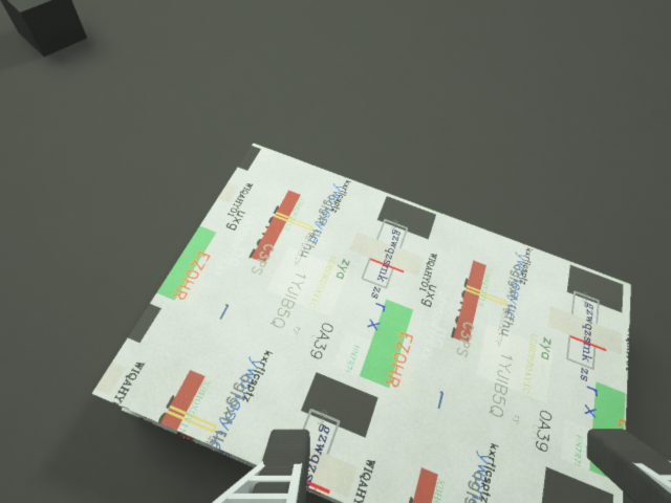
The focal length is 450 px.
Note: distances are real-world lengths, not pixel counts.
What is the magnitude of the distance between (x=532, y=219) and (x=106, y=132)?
23.0 centimetres

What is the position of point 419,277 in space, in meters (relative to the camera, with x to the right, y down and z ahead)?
(0.034, 0.010, 0.178)

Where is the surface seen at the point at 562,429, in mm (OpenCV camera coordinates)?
(79, 62, 156)

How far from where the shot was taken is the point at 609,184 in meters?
0.258

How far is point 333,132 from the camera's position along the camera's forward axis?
253 mm

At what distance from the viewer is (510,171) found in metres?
0.254

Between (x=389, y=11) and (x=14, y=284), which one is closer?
(x=14, y=284)

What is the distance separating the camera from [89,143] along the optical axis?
23.0 centimetres

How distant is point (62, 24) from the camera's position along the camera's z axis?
0.824 ft

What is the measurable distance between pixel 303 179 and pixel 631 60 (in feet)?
0.907

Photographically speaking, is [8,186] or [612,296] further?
[8,186]

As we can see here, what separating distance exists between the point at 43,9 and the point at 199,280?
189 millimetres

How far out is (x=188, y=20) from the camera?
285 mm

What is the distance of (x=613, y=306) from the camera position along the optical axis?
18.2cm

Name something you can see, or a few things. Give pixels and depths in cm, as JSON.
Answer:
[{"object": "book", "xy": [381, 346], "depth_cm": 16.3}, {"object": "cube", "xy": [46, 23], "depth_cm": 24.5}]

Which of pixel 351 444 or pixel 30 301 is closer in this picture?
pixel 351 444

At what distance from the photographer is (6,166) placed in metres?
0.218

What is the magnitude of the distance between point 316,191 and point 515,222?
113 mm
